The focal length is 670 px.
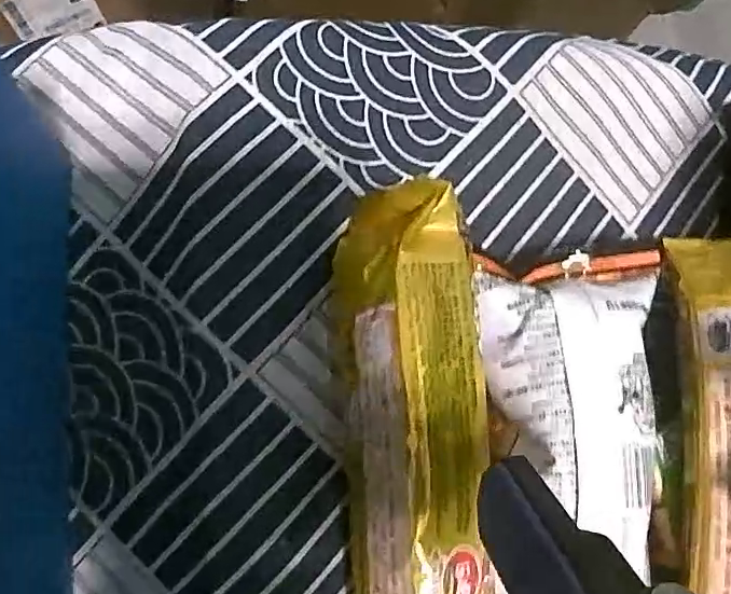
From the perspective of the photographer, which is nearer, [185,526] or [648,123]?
[185,526]

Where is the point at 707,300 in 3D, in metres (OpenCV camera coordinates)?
(0.113, 0.002, 0.196)

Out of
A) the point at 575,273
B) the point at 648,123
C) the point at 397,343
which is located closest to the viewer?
the point at 397,343

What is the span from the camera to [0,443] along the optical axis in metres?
0.14

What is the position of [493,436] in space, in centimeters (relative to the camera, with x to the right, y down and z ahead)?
(4.0, 4.2, 19.7)

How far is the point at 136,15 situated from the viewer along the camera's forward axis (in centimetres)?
51.7

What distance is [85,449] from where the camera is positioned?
0.20 m

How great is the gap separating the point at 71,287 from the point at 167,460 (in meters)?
0.07

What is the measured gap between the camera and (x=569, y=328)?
0.19 m

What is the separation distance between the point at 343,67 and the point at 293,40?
0.067 feet

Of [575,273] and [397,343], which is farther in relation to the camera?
[575,273]

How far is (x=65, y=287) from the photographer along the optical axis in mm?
208

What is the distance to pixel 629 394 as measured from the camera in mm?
185

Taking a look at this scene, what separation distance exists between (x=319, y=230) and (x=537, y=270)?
0.243 ft

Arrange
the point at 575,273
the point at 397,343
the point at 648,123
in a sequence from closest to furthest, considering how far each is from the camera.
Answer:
the point at 397,343, the point at 575,273, the point at 648,123

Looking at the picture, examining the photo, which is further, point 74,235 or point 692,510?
point 74,235

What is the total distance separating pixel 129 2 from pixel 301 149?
38.7 cm

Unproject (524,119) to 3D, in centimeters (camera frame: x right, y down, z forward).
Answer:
(6.3, -6.7, 24.4)

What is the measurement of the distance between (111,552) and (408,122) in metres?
0.18

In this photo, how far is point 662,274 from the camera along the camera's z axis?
0.716ft

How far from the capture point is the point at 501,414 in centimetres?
19.6

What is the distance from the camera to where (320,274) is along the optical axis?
0.720 feet

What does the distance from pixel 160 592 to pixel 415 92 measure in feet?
0.64
